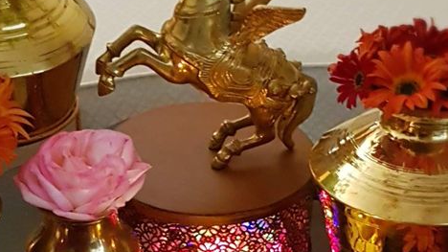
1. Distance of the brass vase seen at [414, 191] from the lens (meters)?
1.359 m
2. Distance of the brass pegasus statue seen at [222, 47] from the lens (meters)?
1.481 m
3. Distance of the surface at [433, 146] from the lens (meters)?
1.374 m
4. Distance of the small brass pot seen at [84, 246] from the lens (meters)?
1.409 m
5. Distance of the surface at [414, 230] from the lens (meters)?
1.353 m
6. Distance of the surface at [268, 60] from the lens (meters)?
1.493 m
